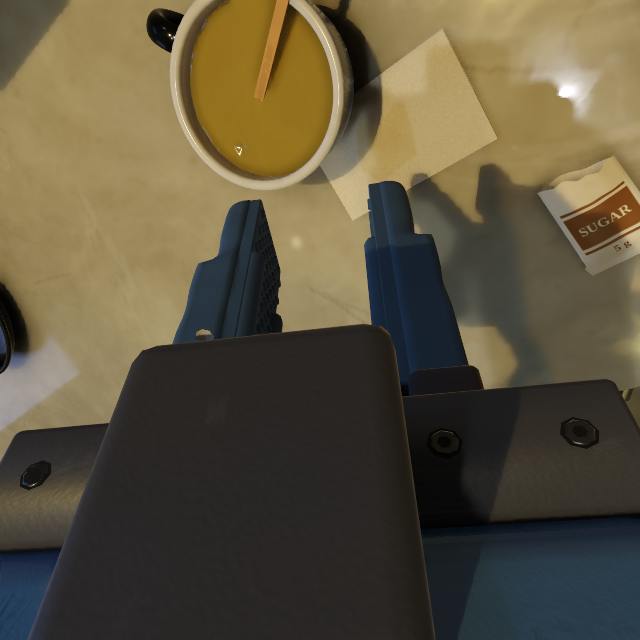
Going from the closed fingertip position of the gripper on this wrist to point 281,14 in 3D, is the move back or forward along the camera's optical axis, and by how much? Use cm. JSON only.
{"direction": "forward", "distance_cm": 8.4}

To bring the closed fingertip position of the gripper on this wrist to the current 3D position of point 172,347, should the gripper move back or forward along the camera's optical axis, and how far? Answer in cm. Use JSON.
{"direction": "back", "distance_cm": 9.7}

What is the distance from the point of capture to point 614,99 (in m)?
0.258

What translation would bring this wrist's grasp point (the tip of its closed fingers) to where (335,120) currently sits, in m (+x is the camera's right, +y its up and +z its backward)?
(0.008, 0.074, -0.097)

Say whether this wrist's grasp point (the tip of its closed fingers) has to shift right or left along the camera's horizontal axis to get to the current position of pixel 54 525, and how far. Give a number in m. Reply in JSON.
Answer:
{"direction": "left", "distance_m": 0.037}

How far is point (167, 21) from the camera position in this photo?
0.271 m

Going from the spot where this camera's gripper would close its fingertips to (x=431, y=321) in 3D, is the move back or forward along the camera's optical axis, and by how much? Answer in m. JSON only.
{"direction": "back", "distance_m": 0.057}

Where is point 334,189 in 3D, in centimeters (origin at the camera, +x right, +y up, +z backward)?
(1.0, 8.9, -33.6)

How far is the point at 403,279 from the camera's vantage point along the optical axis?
10.9 centimetres

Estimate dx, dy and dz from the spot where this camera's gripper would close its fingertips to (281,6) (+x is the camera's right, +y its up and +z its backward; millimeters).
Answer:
(-19, 122, -82)

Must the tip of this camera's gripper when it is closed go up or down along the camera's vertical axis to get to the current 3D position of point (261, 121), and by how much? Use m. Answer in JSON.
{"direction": "up", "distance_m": 0.084}

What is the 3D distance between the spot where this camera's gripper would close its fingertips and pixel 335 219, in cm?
19.7

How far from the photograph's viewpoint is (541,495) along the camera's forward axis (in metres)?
0.061

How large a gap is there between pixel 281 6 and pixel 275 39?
0.015 m

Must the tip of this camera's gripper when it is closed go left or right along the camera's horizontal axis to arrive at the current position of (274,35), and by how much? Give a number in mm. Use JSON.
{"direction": "left", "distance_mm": 23}

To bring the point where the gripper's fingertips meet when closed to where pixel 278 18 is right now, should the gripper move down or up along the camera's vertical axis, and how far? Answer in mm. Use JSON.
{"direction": "up", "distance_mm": 119}

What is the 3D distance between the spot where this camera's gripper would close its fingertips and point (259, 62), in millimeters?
159

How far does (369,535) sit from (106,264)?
18.23 inches

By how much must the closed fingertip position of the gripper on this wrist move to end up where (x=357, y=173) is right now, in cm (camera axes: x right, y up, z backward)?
(2.4, 6.8, -17.0)
